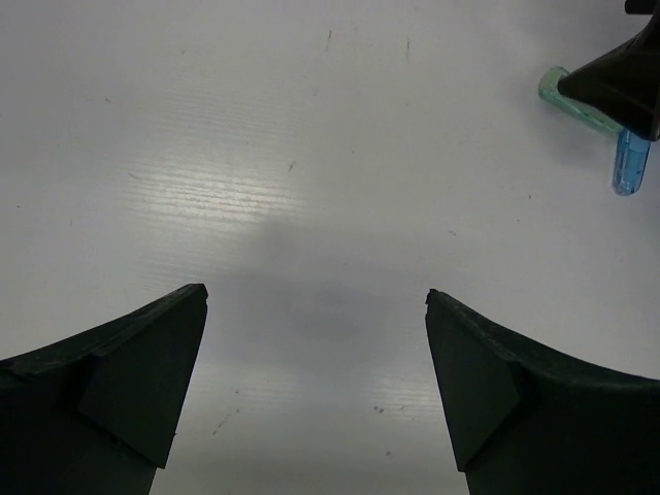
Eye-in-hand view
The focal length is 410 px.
the green pen at <550, 85> depth (from camera):
33.3 centimetres
depth at the blue pen at <631, 165>:
35.0 centimetres
the spot at pixel <634, 310> or the spot at pixel <13, 215> farther away:
The spot at pixel <634, 310>
the spot at pixel <392, 473> distance from viewpoint:
34.3 centimetres
